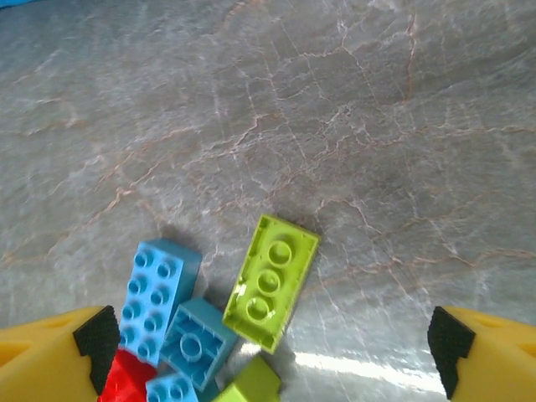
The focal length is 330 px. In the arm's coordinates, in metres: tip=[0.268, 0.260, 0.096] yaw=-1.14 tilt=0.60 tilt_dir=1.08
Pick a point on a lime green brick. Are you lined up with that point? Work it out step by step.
Lime green brick: pixel (281, 249)
Going straight down, the gripper lands at: (331, 268)
Error right in the picture: about -0.024 m
Error up in the picture: about 0.010 m
Picture right, in the arm's axes = (cos(yaw), sin(yaw)) = (cos(-1.14), sin(-1.14)) = (0.418, -0.909)
Picture up, in the arm's axes = (-sin(yaw), cos(yaw)) = (0.909, 0.418)
Move = error right * picture right + error up * picture up = -0.024 * (0.418, -0.909) + 0.010 * (0.909, 0.418) = (-0.001, 0.026) m
Target = tip + move = (0.268, 0.260) + (-0.001, 0.026) = (0.267, 0.286) m
Length of the move = sqrt((-0.001)^2 + 0.026^2) = 0.026 m
Lined up (within 0.02 m)? 0.026 >= 0.02, so no
